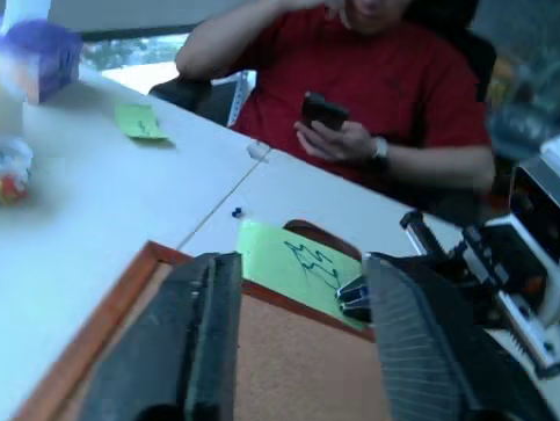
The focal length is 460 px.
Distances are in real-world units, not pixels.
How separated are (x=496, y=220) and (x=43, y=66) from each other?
0.50 meters

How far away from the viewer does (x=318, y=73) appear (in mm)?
918

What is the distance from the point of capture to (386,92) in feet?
3.01

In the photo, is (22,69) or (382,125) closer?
(22,69)

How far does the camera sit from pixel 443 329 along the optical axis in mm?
70

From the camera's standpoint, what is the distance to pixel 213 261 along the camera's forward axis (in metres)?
0.09

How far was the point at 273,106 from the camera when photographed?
0.93 metres

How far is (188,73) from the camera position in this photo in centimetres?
92.0

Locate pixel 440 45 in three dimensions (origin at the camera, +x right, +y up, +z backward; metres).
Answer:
(0.317, 0.327, -0.942)

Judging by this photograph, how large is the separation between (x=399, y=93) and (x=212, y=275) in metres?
0.91

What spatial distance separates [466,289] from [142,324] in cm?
22.2

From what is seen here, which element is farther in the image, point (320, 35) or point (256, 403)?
point (320, 35)

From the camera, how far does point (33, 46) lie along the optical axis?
1.691 feet

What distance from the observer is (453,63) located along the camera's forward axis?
0.94m

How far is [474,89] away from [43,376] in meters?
0.93

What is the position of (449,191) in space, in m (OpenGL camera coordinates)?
(0.331, 0.035, -0.919)

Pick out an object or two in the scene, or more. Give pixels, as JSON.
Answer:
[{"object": "note", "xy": [299, 268]}]

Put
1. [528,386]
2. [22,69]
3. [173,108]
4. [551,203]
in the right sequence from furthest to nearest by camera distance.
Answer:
[173,108]
[22,69]
[551,203]
[528,386]
